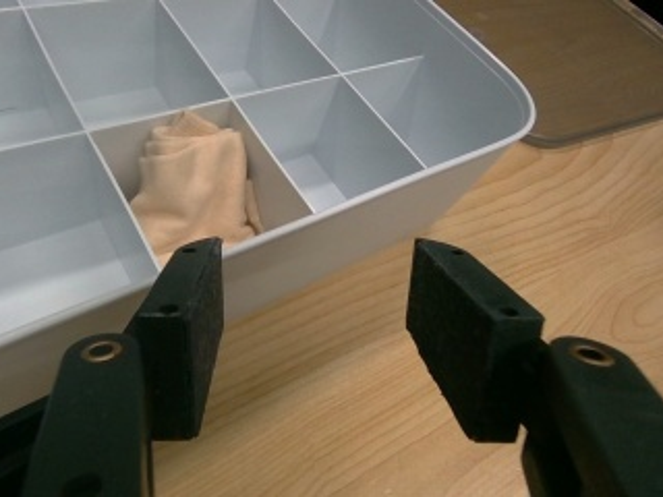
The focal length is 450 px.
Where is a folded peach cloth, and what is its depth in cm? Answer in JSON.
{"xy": [191, 187], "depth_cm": 17.2}
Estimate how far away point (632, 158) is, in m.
0.34
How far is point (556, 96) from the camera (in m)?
0.36
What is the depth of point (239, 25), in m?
0.26
